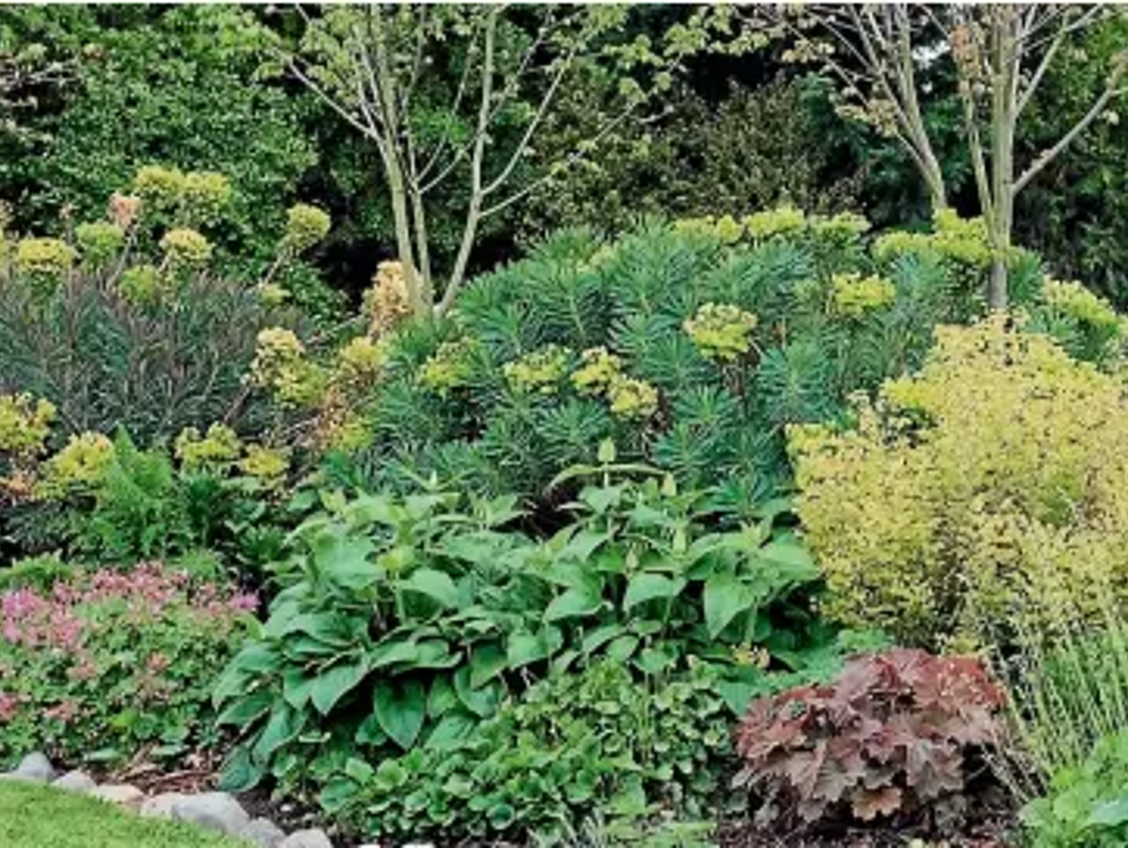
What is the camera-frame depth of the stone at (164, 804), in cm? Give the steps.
Edges: (138, 810), (184, 796)
True size across the line of sight ≈ 11.5 cm
Apparent size = √((184 − 138)² + (810 − 796)²) = 48 px
Focal length ≈ 1810 px
Distance from the camera = focal length × true size ÷ apparent size = 1810 × 11.5 ÷ 48 = 433.6 cm
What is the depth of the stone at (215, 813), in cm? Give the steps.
Edges: (176, 802), (249, 823)
True size across the line of sight ≈ 17.9 cm
Apparent size = √((249 − 176)² + (823 − 802)²) = 76 px
Distance from the camera = focal length × true size ÷ apparent size = 1810 × 17.9 ÷ 76 = 426.3 cm
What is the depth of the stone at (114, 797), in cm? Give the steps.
Edges: (93, 787), (142, 800)
True size across the line of sight ≈ 12.4 cm
Apparent size = √((142 − 93)² + (800 − 787)²) = 51 px
Distance from the camera = focal length × true size ÷ apparent size = 1810 × 12.4 ÷ 51 = 440.1 cm
